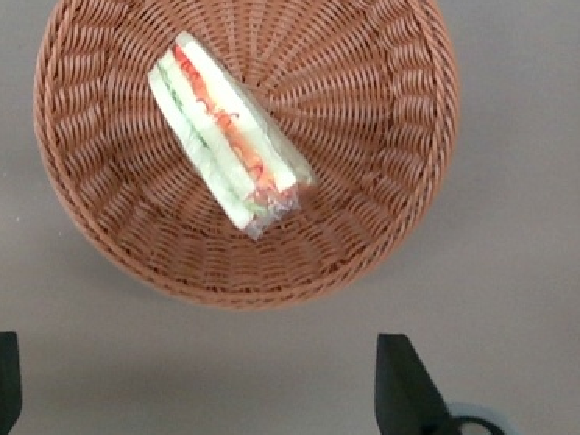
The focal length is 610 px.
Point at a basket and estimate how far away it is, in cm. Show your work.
Pixel: (370, 2)
Endpoints: (33, 97), (457, 97)
Apparent size = 457 - 33 = 424 px
Real size: about 29.0 cm
Depth = focal length * real size / apparent size = 610 * 29.0 / 424 = 41.7 cm
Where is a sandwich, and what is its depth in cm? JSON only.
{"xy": [229, 137], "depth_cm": 37.4}
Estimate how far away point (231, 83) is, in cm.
40.1
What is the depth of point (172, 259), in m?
0.457
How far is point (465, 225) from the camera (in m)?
0.489
